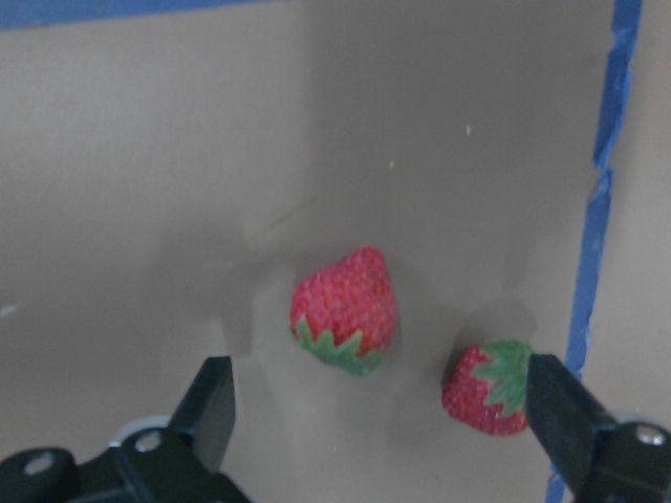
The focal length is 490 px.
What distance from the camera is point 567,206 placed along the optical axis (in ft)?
0.551

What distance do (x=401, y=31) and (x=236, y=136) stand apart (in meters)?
0.052

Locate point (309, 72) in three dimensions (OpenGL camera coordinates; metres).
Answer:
(-0.009, 0.047, -0.130)

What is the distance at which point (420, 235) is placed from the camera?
0.521 feet

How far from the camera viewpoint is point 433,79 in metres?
0.138

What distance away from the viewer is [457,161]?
151mm

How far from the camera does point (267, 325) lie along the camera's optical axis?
159 mm

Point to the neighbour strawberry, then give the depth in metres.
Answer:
(489,387), 0.162 metres

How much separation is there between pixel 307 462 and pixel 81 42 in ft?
0.515

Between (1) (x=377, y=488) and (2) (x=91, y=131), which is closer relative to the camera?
(2) (x=91, y=131)

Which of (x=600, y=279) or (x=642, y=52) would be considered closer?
(x=642, y=52)

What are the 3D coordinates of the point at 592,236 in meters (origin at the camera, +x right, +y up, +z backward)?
(0.089, 0.005, -0.176)

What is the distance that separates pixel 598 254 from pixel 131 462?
164mm

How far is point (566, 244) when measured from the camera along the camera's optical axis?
6.87 inches

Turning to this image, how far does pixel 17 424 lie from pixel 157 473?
0.092 m

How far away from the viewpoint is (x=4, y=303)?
0.443 ft

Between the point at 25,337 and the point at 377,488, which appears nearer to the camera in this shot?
the point at 25,337

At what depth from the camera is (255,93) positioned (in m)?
0.129
